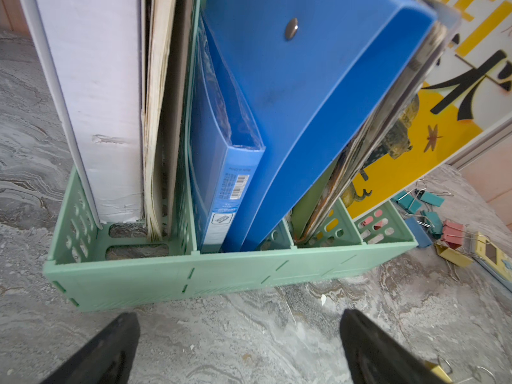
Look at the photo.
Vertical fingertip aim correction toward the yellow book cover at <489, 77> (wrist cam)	up
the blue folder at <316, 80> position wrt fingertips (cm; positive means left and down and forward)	[-3, -9, 3]
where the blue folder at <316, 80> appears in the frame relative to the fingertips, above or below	above
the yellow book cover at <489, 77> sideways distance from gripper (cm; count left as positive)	-20
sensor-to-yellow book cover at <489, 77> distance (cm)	18
